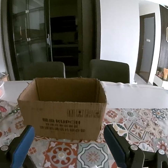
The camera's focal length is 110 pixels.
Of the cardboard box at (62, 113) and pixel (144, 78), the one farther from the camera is pixel (144, 78).
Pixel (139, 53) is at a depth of 3.28 m.
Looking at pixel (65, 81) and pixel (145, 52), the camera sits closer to pixel (65, 81).
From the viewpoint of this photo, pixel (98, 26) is 1.29 m away.
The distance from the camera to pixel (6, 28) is 1.25 m.
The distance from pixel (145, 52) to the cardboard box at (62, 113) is 3.81 m.
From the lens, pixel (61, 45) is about 1.59 m away.
